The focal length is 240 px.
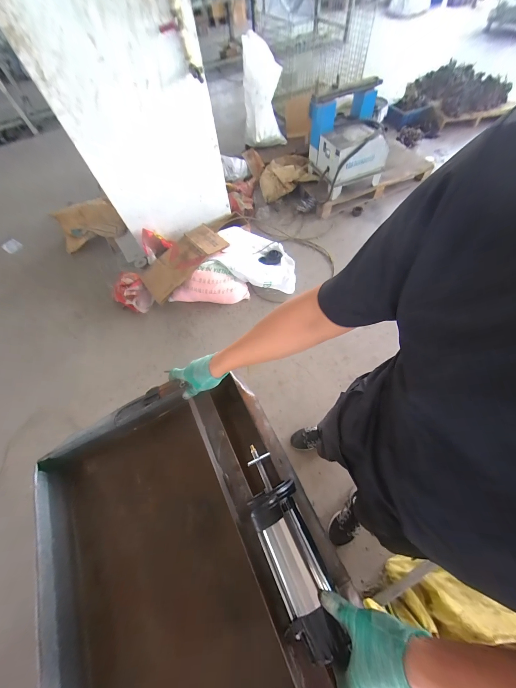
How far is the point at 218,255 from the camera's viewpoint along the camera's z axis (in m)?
1.589

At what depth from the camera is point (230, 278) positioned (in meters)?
1.626

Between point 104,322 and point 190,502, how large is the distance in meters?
1.455

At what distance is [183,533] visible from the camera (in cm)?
63.7

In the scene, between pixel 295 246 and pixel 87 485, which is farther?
pixel 295 246

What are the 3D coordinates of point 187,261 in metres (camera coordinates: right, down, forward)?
(-0.482, -0.566, 1.617)

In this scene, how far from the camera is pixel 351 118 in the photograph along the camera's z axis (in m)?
1.809

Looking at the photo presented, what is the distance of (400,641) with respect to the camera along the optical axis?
0.295m

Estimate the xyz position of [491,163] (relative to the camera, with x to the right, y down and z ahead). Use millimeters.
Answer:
(162, -125, 163)

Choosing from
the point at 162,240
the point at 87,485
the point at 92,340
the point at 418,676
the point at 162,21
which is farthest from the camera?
the point at 162,240

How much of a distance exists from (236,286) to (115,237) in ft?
3.872

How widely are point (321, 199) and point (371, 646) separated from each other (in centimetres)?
235.6

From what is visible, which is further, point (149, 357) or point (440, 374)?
point (149, 357)

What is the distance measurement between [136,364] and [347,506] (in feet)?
4.715

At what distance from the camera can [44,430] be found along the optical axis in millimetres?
1373

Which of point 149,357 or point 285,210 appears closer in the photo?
point 149,357

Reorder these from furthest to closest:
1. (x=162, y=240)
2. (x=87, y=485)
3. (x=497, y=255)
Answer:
(x=162, y=240) → (x=87, y=485) → (x=497, y=255)

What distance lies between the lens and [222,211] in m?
2.045

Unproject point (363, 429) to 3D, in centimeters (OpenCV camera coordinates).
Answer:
(18.4, 14.9, 41.2)

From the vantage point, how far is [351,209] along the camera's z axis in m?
2.106

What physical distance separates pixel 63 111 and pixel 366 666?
2.038 meters

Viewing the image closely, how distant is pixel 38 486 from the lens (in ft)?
1.869

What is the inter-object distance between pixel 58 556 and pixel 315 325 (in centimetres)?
76.9
